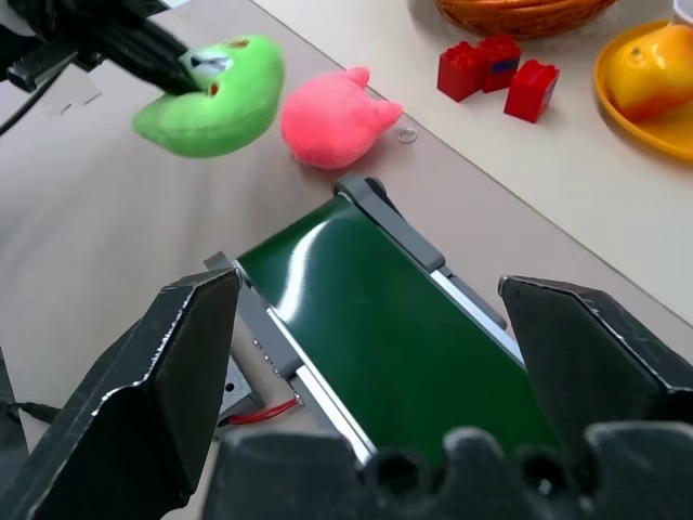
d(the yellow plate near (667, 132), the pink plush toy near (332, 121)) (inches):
10.9
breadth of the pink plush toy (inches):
3.1
